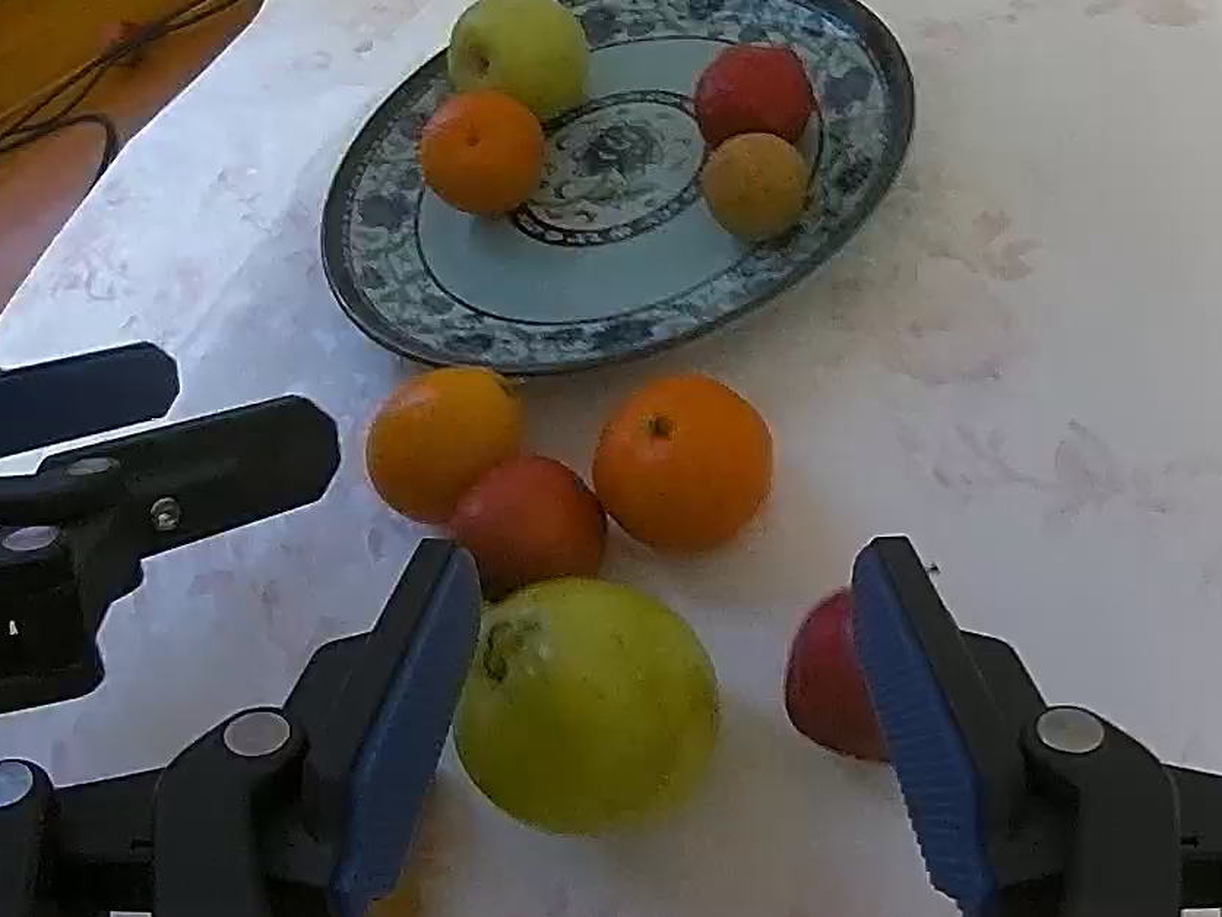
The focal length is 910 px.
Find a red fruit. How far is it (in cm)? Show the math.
Position in the image: (754, 91)
Endpoints: (694, 95), (813, 93)
Apparent size = √((813 - 694)² + (95 - 93)²) = 119 px
Physical size ≈ 3.1 cm
Depth = focal length × physical size / apparent size = 910 × 3.1 / 119 = 23.7 cm
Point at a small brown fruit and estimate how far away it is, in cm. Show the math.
Position in the image: (754, 186)
Endpoints: (717, 146), (796, 224)
Apparent size = √((796 - 717)² + (224 - 146)²) = 111 px
Physical size ≈ 2.7 cm
Depth = focal length × physical size / apparent size = 910 × 2.7 / 111 = 22.1 cm
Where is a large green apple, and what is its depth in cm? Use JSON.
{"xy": [585, 705], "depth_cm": 12.5}
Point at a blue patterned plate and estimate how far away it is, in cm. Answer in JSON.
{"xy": [434, 281], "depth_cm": 24.7}
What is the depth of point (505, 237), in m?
0.253
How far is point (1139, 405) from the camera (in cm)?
17.6
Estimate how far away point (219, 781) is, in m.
0.066
